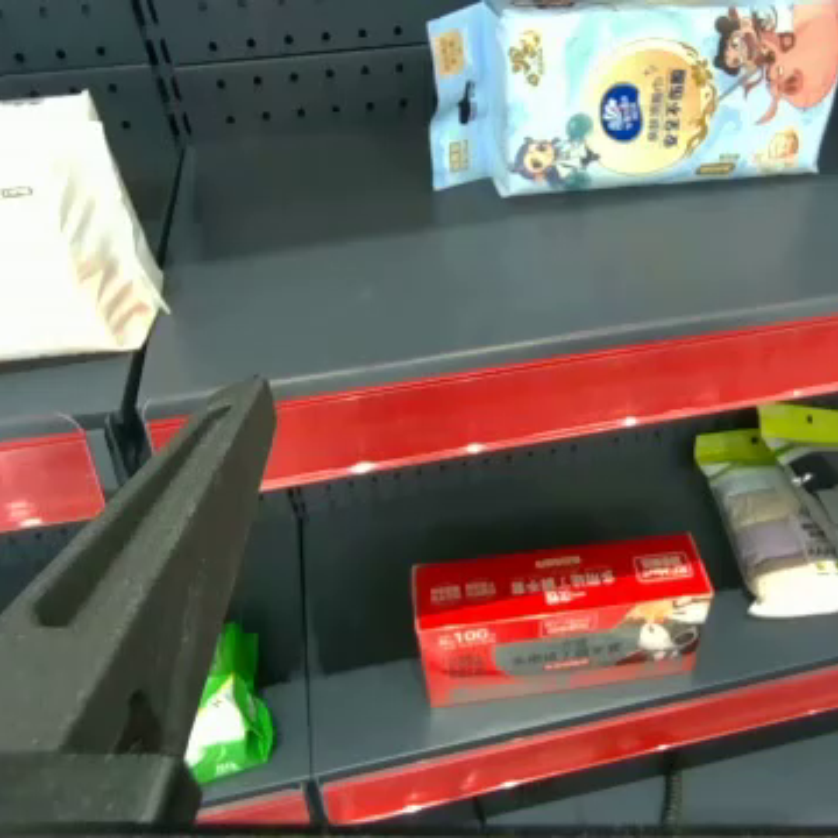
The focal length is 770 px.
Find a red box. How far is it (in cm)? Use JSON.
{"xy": [569, 618], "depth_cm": 60.9}
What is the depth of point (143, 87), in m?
0.536
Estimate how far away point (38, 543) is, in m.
0.796
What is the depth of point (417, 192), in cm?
49.5
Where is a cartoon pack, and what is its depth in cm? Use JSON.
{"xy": [620, 91], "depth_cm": 44.1}
